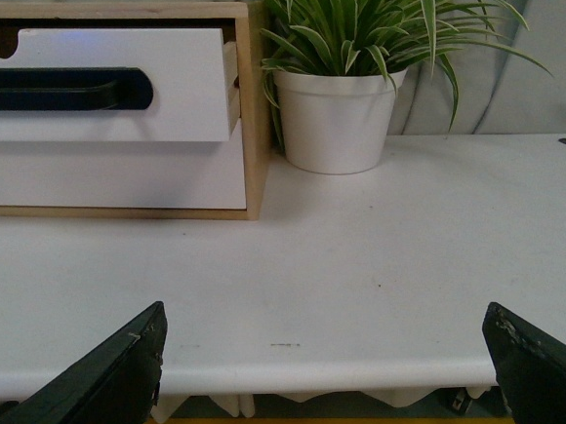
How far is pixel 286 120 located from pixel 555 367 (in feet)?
1.595

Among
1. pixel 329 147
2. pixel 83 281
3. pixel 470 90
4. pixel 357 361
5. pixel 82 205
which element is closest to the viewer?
pixel 357 361

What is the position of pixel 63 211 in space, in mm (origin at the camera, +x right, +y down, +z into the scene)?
(-252, -1, 445)

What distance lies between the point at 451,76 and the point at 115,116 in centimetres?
50.3

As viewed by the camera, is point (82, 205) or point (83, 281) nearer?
point (83, 281)

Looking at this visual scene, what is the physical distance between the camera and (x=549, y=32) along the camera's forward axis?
581mm

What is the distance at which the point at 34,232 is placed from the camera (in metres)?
0.421

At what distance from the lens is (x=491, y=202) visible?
46.9 cm

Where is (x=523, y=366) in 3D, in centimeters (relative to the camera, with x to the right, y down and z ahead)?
(5.3, 3.4, 8.3)

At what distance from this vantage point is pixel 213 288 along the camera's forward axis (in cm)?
34.0

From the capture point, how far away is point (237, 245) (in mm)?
397

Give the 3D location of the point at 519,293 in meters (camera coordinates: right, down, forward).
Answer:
(0.203, 0.070, 0.327)

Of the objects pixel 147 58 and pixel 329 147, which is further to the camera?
pixel 329 147

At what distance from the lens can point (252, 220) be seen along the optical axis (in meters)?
0.436

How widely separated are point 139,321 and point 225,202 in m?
0.346

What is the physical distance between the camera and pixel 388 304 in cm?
31.8

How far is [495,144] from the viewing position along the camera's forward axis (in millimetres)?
637

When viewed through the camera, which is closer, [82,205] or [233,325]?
[233,325]

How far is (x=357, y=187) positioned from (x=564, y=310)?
0.264 m

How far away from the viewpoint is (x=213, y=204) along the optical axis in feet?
1.417

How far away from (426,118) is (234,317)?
1.676 ft

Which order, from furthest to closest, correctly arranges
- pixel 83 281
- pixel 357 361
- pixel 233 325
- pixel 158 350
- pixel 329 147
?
pixel 329 147
pixel 83 281
pixel 233 325
pixel 357 361
pixel 158 350

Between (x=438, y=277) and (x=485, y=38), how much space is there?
402mm
